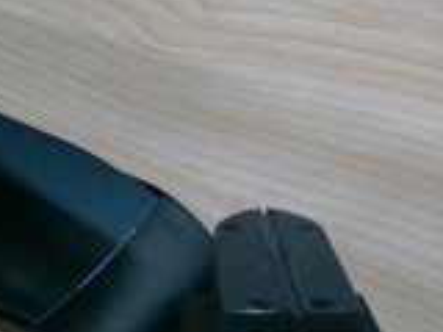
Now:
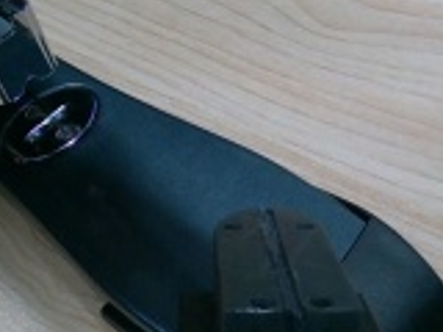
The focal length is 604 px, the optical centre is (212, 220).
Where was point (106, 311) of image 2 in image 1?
out of view
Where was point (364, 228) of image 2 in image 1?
[156, 204]
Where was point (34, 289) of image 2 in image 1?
out of view
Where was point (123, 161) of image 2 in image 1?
out of view
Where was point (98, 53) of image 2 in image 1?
out of view
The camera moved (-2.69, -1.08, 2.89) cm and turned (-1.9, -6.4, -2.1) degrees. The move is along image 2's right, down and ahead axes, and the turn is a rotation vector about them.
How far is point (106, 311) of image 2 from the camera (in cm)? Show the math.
In image 1: out of view, so can't triangulate
Depth: about 13.1 cm
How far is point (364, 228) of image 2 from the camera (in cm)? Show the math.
In image 1: (156, 204)
Lens distortion: small
With the camera's turn undone = (156, 204) rotated by (1.9, 6.4, 2.1) degrees = (225, 183)
Parallax in x = 225 - 364 = -139 px
Pixels from centre = 225 - 212 = 13 px
Depth = (focal length * move right - pixels from centre * move ahead) / parallax = (604 * (-2.69) - 13 * 2.89) / (-139) = (-1624.76 - 37.57) / (-139) = -1662.33 / (-139) = 12.0 cm
